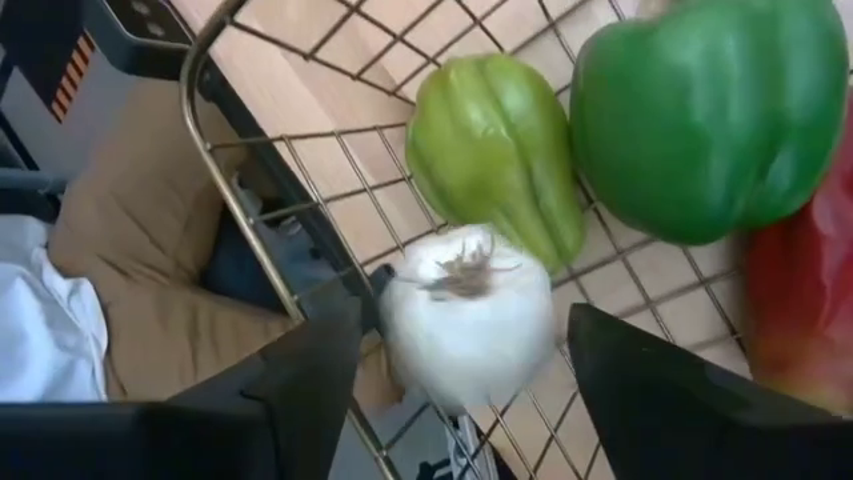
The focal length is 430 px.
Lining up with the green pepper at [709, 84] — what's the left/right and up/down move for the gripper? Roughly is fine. right by 68 mm, up by 55 mm
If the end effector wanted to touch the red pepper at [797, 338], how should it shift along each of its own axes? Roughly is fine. right by 128 mm, down by 35 mm, forward by 43 mm
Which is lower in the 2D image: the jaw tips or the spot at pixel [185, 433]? the spot at pixel [185, 433]
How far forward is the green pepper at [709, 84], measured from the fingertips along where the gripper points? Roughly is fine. 33 mm
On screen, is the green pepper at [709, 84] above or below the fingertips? above
